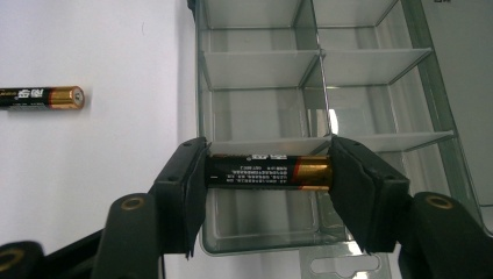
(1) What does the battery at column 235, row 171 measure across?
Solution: 1.1 cm
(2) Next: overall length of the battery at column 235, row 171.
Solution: 4.2 cm
